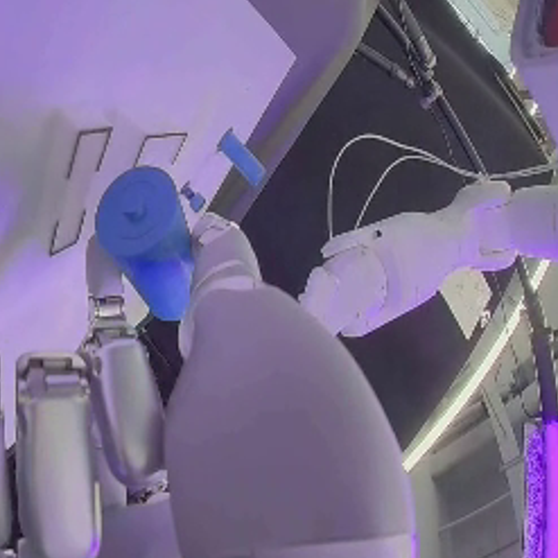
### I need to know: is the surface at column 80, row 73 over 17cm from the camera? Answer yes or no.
No

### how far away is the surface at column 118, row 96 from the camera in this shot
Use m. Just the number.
0.109

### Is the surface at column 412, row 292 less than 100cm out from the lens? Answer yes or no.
Yes

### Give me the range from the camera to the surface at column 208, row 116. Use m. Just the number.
0.203

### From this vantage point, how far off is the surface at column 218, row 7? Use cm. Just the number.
13.3

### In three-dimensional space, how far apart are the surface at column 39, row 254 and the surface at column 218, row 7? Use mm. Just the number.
135

